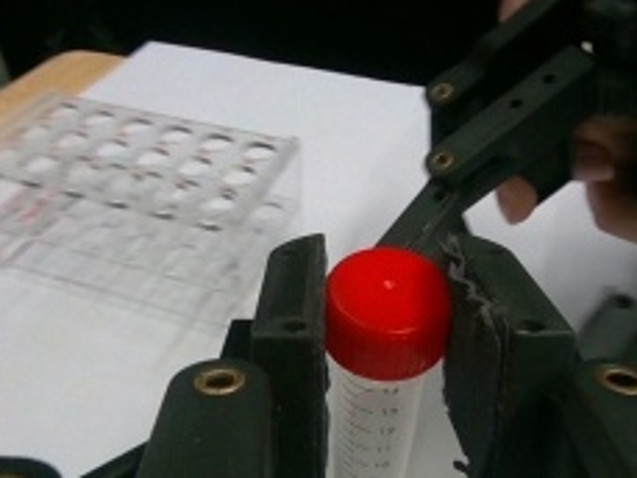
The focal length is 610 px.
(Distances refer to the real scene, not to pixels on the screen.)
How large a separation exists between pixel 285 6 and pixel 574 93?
0.99m

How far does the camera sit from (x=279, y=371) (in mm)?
75

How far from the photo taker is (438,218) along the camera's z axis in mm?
156

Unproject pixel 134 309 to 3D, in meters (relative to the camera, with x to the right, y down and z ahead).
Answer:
(-0.097, 0.038, 0.319)

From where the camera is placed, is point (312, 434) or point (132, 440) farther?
point (132, 440)

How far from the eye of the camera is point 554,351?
0.07 meters

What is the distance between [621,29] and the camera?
0.15m

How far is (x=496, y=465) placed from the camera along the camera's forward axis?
75mm

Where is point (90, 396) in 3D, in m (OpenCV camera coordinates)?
(-0.106, 0.073, 0.277)

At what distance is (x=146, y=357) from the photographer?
0.29 m

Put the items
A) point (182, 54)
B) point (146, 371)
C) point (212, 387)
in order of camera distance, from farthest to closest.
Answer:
point (182, 54) → point (146, 371) → point (212, 387)

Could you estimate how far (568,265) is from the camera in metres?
0.35

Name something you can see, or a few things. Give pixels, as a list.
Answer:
- clear plastic test-tube rack [132, 195]

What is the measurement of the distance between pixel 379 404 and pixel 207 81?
466 mm

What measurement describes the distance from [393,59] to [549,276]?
2.308 feet

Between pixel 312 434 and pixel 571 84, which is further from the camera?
pixel 571 84

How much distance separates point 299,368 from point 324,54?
1046 millimetres

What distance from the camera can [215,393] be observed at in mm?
68
